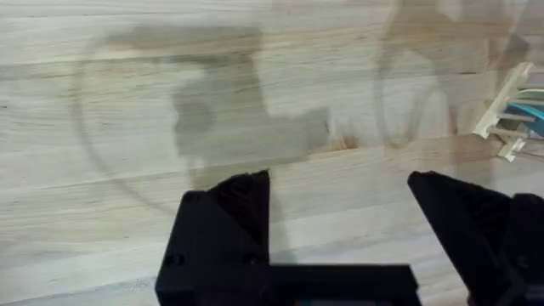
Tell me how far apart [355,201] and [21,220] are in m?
0.426

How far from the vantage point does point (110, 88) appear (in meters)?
0.351

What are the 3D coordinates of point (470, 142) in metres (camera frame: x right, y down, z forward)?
(0.309, -0.021, 0.475)

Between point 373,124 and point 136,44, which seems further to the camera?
point 373,124

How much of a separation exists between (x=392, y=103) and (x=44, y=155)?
440 mm

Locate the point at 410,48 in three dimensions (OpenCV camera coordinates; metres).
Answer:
(0.190, -0.146, 0.419)

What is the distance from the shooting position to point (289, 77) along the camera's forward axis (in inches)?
15.44

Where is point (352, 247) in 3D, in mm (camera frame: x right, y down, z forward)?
(126, 139, 471)

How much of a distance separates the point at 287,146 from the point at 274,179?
48mm

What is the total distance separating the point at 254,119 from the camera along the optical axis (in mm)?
394

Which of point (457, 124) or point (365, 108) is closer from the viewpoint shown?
point (365, 108)

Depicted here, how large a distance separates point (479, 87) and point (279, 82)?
1.003 ft

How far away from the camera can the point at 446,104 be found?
17.76 inches

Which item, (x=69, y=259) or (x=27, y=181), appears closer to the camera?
(x=27, y=181)

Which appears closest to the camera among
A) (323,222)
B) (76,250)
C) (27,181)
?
(27,181)

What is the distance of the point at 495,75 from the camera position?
0.459 m

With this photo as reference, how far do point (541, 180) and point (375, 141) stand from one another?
33.0 centimetres

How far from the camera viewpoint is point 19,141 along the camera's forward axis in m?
0.343

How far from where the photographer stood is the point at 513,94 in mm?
458

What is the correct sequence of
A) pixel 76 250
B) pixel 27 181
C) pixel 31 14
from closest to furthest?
pixel 31 14
pixel 27 181
pixel 76 250

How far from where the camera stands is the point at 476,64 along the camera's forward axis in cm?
44.7

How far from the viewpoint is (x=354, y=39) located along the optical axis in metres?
0.400

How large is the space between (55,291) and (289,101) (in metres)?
0.379
